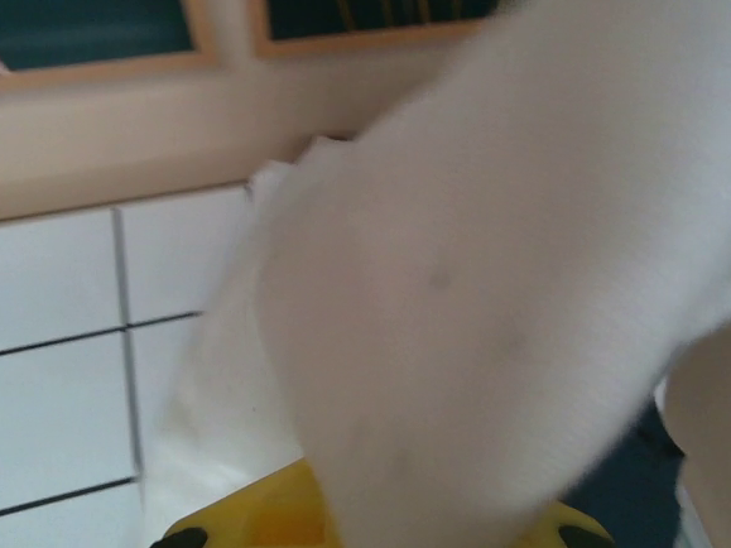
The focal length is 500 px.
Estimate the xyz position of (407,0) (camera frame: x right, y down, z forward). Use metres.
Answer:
(0.025, -0.167, 0.308)

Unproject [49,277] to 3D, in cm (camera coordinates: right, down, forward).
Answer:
(-22.4, 0.2, 35.1)

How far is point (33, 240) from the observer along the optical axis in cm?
36.2

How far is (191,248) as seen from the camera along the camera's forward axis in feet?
1.216

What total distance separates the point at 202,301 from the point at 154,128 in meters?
0.121

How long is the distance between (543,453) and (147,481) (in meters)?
0.303

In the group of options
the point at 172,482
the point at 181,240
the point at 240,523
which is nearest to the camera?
the point at 240,523

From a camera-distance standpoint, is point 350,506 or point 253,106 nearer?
point 350,506

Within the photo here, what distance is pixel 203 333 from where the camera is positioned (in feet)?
1.104

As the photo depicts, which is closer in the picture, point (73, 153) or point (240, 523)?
point (240, 523)

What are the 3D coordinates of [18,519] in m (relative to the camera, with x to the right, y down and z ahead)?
(-0.205, 0.145, 0.287)

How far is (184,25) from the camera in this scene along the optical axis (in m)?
0.286

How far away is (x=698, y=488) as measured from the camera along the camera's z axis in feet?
1.018

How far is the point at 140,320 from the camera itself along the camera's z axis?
1.128 feet

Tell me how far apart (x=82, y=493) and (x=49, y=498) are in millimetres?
18

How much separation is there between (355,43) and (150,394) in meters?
0.264

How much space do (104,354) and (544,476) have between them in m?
0.335

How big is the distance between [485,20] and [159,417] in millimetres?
337

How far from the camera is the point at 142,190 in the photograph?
0.381 meters

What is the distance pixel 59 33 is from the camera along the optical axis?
0.271 meters

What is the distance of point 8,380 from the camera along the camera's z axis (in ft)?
1.047

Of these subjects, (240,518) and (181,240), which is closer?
(240,518)

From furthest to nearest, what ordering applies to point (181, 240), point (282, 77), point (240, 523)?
1. point (181, 240)
2. point (282, 77)
3. point (240, 523)
